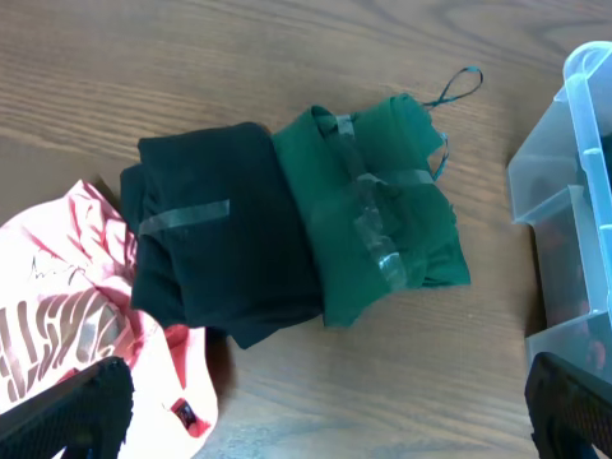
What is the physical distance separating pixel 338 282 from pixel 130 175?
19.4 centimetres

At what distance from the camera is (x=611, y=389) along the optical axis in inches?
2.78

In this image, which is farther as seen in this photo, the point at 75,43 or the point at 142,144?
the point at 75,43

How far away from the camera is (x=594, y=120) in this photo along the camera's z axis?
254mm

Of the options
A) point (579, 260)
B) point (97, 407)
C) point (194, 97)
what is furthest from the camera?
point (194, 97)

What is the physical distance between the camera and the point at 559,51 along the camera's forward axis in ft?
1.457

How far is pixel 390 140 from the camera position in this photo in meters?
0.346

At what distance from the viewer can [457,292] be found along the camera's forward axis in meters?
0.354

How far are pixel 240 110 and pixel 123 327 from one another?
22.9 cm

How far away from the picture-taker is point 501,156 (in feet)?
1.311

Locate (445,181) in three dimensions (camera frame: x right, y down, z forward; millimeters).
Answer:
(133, -45, 388)

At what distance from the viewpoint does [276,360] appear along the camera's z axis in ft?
1.089

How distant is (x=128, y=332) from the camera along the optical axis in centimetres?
28.1

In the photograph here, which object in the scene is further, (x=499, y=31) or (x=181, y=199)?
(x=499, y=31)

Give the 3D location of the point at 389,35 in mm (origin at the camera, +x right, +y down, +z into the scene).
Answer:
(91, -210, 443)

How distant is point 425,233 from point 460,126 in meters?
0.151

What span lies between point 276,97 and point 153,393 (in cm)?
28.5

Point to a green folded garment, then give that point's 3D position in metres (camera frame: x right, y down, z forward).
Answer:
[375,209], at (0.054, -0.015, 0.319)
